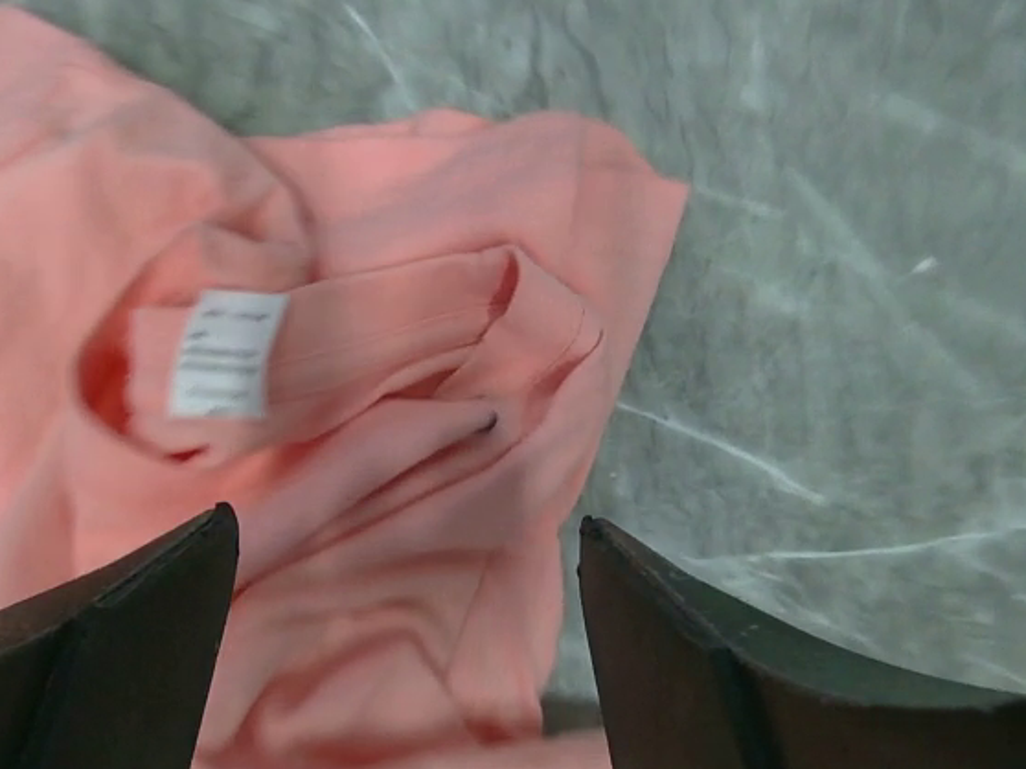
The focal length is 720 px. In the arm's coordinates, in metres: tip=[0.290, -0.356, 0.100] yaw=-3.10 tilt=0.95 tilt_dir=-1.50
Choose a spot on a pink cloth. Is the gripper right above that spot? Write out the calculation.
Pink cloth: pixel (46, 206)
Where the gripper would land: (419, 524)
Offset right in the image ~ -0.109 m
Offset up in the image ~ 0.089 m
Image right, in the arm's axes = (cos(yaw), sin(yaw)) = (cos(-3.10), sin(-3.10)) = (-0.999, -0.042)
Image up, in the arm's axes = (-sin(yaw), cos(yaw)) = (0.042, -0.999)
Move = offset right * image right + offset up * image up = -0.109 * (-0.999, -0.042) + 0.089 * (0.042, -0.999) = (0.113, -0.084) m
New position = tip + move = (0.290, -0.356) + (0.113, -0.084) = (0.403, -0.440) m
Distance to move = sqrt(0.113**2 + (-0.084)**2) = 0.141 m
Lined up (within 0.02 m)? 0.141 >= 0.02, so no
